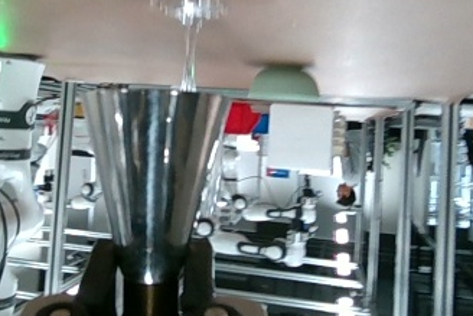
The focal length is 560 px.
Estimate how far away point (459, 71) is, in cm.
93.7
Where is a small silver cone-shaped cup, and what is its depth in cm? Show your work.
Location: (155, 134)
Endpoints: (149, 285), (156, 88)
Apparent size = √((156 − 149)² + (285 − 88)²) = 197 px
Real size ≈ 4.9 cm
Distance from the camera = focal length × real size ÷ apparent size = 560 × 4.9 ÷ 197 = 13.9 cm
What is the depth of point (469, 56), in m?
0.755
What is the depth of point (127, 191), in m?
0.138
